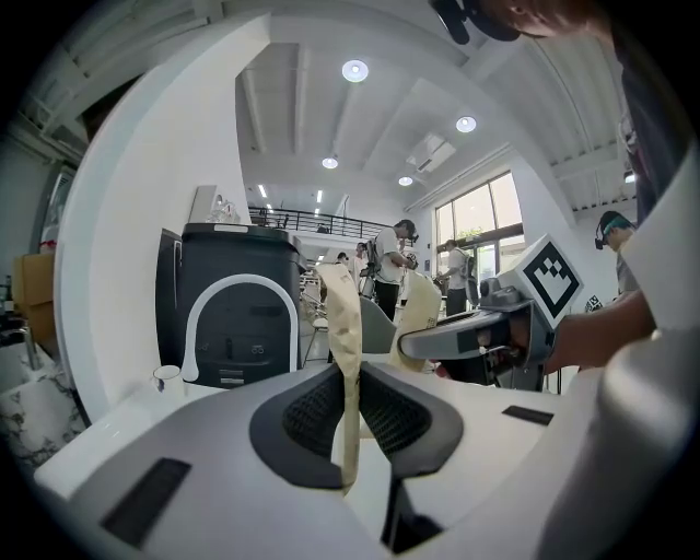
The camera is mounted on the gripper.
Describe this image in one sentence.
A fisheye view from a gripper pinching a tan, paper-like packet, with a second hand-held gripper bearing a black and white marker, a dark machine on a white table, and several people in a bright high-ceilinged room.
Quick one: how much further out is the surface at (x=393, y=298) than the surface at (x=279, y=328) in m? Round it. Number only.
1.2
which one is more distant the surface at (x=321, y=256) or the point at (x=341, y=318)
surface at (x=321, y=256)
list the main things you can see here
gripper jaws, tan packet, second gripper with marker, dark machine, small cup, people, ceiling lights, large window
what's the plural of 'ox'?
The plural of 'ox' is 'oxen'.
Could you work out the distance between the surface at (x=291, y=286) and the point at (x=341, y=318) in m? Round it. Number only.
0.6
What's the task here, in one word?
Grasping
